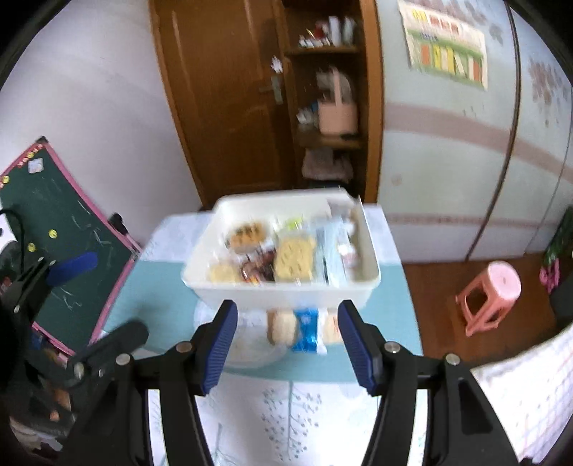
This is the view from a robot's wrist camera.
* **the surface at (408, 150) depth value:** 28.5 inches
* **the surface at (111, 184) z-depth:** 32.8 inches
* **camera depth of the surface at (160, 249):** 20.8 inches
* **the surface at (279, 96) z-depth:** 45.0 inches
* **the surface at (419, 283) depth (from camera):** 42.3 inches
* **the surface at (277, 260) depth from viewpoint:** 13.7 inches
